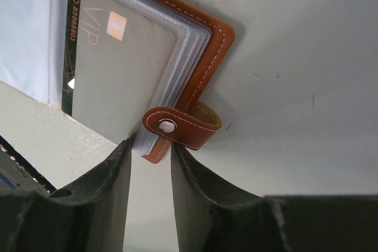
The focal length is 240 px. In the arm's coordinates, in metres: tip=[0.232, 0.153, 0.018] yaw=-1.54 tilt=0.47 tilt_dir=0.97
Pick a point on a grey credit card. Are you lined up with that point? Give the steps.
Grey credit card: at (120, 71)
Where the gripper would land: (150, 144)
Gap right in the picture: about -0.012 m
Gap up in the picture: about 0.049 m
Picture right, in the arm's axes = (cos(yaw), sin(yaw)) = (cos(-1.54), sin(-1.54)) = (0.031, -1.000)
Picture up, in the arm's axes = (-sin(yaw), cos(yaw)) = (1.000, 0.031)
Move = gap right * picture right + gap up * picture up = -0.012 * (0.031, -1.000) + 0.049 * (1.000, 0.031) = (0.049, 0.014) m
Target = tip + move = (0.232, 0.153) + (0.049, 0.014) = (0.281, 0.167) m
Length of the move = sqrt(0.049^2 + 0.014^2) = 0.051 m
Lined up (within 0.02 m)? 0.051 >= 0.02, so no
